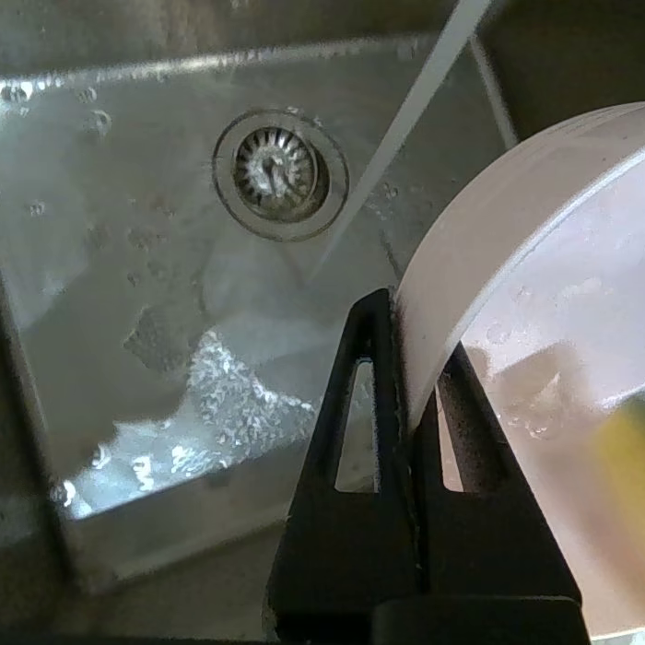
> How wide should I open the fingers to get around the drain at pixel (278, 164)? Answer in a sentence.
The drain at pixel (278, 164) has a width of 118 mm.
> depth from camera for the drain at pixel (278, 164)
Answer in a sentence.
The camera is separated from the drain at pixel (278, 164) by 518 mm.
